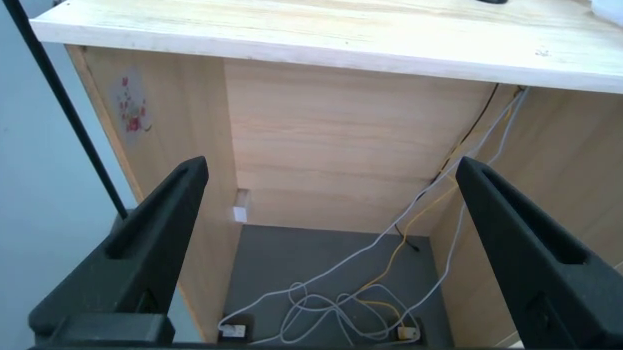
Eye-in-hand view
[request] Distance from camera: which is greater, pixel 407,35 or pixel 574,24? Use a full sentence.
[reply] Checking pixel 407,35 against pixel 574,24, the farther from the camera turns out to be pixel 574,24.
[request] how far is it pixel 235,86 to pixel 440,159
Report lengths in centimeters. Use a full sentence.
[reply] Pixel 235,86 and pixel 440,159 sit about 63.8 centimetres from each other.
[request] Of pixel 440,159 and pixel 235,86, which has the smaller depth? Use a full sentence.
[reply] Depth-wise, of pixel 440,159 and pixel 235,86, the nearer is pixel 235,86.
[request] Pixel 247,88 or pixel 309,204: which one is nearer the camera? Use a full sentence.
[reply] Comparing how far pixel 247,88 and pixel 309,204 are from the camera, the nearer is pixel 247,88.
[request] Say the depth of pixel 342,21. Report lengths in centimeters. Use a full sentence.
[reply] Pixel 342,21 appears at a camera distance of 31.5 centimetres.
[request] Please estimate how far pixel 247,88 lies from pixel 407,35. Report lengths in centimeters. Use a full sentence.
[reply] The straight-line distance between pixel 247,88 and pixel 407,35 is 63.0 centimetres.
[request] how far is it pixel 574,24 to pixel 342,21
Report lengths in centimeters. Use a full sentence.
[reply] The Euclidean distance from pixel 574,24 to pixel 342,21 measures 28.4 centimetres.
